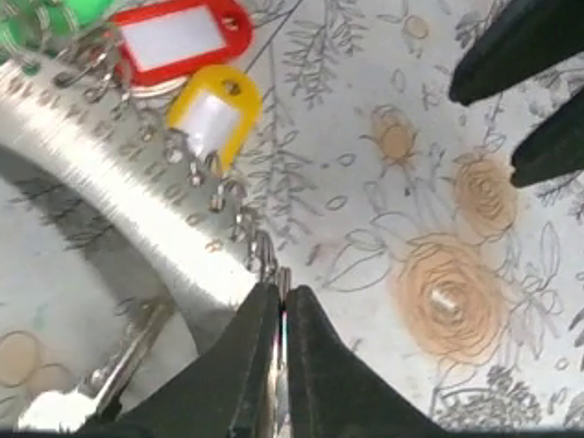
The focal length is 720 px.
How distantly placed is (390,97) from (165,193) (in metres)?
0.102

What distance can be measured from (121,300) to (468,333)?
0.351ft

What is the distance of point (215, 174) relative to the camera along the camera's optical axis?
173 mm

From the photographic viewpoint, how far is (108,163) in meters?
0.164

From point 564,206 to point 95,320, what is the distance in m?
0.171

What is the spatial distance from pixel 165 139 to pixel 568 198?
159 millimetres

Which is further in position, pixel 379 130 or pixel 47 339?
pixel 379 130

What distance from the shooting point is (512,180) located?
0.148 meters

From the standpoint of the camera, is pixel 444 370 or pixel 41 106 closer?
pixel 41 106

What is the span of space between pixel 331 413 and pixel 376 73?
0.568ft

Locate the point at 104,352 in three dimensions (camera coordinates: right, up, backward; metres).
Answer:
(-0.045, -0.032, -0.173)

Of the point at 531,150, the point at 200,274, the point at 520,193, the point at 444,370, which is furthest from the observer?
the point at 520,193

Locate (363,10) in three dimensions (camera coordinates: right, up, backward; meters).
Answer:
(0.024, 0.072, -0.245)

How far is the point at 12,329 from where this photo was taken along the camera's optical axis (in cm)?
16.6

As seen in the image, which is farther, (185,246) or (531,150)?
(185,246)

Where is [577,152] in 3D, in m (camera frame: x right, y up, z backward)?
(0.057, 0.013, -0.142)

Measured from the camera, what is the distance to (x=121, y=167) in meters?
0.164

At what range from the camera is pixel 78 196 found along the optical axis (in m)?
0.182

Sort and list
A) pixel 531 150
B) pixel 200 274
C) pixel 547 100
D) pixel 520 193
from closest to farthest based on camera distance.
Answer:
pixel 531 150 < pixel 200 274 < pixel 520 193 < pixel 547 100

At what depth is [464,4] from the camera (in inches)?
10.59

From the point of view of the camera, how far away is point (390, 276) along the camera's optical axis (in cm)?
21.6

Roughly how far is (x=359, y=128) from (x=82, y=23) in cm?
9.0

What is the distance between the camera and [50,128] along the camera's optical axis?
0.535ft
